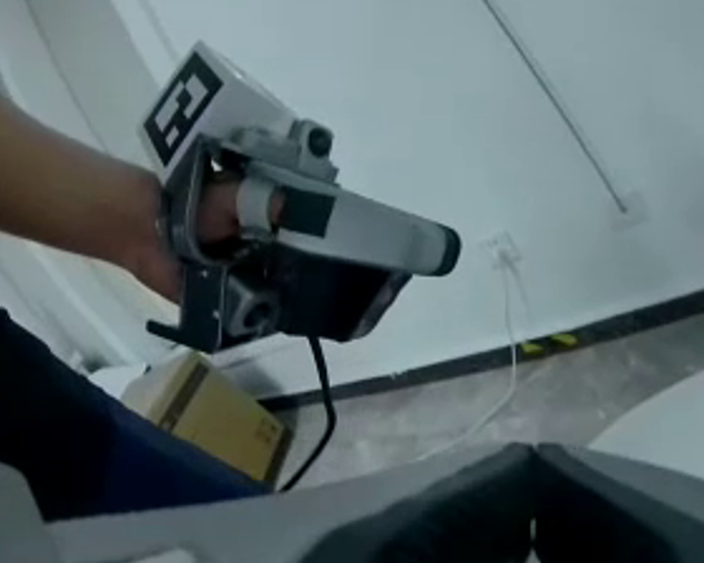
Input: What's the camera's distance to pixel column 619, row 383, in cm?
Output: 82.1 cm
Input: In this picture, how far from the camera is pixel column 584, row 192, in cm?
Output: 74.1 cm
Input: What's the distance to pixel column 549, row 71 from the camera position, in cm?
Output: 63.0 cm
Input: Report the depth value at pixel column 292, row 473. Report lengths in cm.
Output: 155.6 cm
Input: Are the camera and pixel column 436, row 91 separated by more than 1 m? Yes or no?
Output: no
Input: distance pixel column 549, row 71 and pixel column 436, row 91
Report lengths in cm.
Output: 25.1 cm
